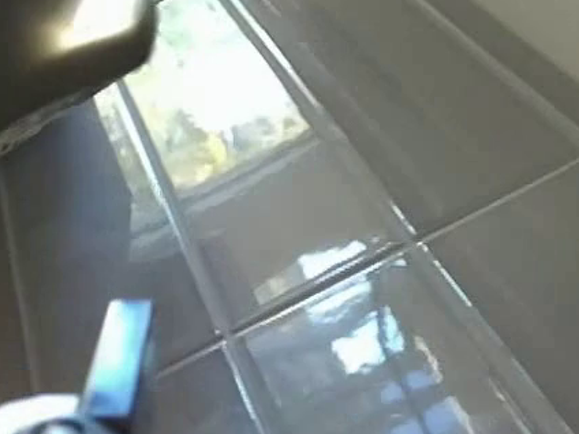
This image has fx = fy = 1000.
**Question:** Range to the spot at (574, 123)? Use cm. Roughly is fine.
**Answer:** 53 cm

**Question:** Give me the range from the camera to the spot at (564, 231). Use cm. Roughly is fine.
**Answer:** 48 cm

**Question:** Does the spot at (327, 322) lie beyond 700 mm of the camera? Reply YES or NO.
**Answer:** NO

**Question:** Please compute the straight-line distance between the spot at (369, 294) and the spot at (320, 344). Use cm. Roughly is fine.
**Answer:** 4 cm

